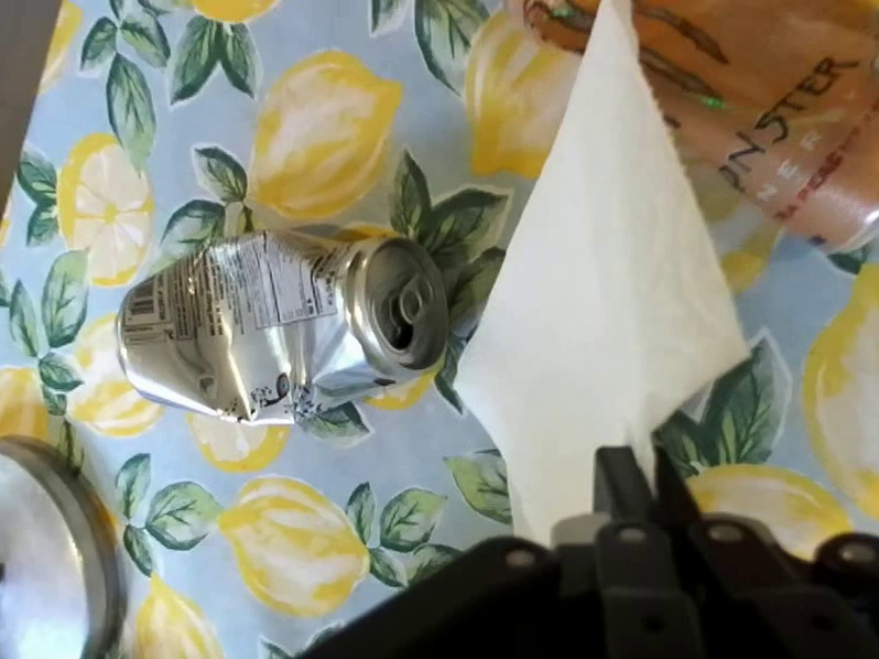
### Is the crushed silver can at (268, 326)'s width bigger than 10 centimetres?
no

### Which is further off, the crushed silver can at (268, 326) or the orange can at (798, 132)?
crushed silver can

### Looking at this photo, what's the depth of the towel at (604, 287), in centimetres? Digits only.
18

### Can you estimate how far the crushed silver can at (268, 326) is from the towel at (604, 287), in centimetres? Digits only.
21

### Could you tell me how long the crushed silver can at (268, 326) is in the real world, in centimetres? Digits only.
15

